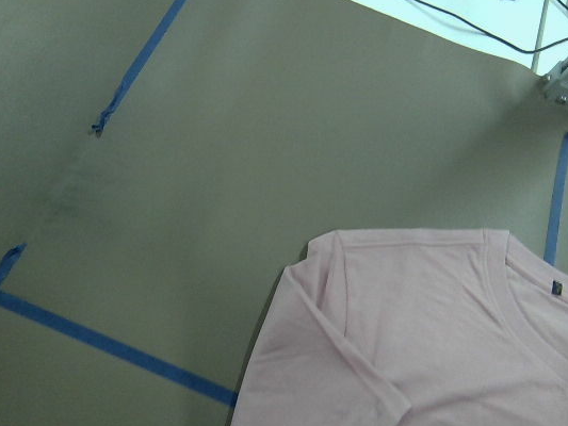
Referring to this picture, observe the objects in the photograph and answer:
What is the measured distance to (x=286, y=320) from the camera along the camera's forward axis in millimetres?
368

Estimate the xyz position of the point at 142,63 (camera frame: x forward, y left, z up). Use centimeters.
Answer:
(44.7, 12.8, 13.5)

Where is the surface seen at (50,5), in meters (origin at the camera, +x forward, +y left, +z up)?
(0.457, 0.216, 0.192)

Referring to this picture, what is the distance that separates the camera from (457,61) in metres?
0.513

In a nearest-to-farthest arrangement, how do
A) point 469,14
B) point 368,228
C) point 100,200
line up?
point 100,200
point 368,228
point 469,14

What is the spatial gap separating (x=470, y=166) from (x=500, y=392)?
7.76 inches

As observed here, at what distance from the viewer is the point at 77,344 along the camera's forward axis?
337 millimetres

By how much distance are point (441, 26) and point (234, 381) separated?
0.561m

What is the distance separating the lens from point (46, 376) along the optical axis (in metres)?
0.325

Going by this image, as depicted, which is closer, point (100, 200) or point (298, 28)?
point (100, 200)

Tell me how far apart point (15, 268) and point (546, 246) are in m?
0.430

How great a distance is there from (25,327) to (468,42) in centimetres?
63.0

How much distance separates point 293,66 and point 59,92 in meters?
0.211

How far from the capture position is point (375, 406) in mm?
352

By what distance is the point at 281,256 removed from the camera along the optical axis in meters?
0.392

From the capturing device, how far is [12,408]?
0.313 m

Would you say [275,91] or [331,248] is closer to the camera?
[331,248]

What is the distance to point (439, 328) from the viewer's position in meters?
0.387

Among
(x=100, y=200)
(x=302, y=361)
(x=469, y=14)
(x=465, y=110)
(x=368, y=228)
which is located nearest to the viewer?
(x=302, y=361)

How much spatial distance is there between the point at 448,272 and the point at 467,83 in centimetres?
20.5

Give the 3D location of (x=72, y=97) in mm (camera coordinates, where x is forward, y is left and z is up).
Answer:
(420, 180, 99)

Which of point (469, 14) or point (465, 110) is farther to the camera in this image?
point (469, 14)

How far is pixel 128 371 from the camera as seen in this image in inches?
13.21
